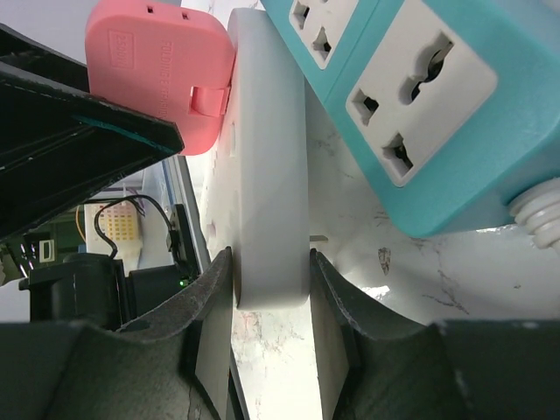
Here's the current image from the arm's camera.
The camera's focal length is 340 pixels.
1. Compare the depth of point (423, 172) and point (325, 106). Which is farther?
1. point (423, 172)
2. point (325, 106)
2.
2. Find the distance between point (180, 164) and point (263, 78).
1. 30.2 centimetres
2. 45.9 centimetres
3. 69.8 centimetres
1.
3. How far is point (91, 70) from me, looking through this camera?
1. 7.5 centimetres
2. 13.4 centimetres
2.
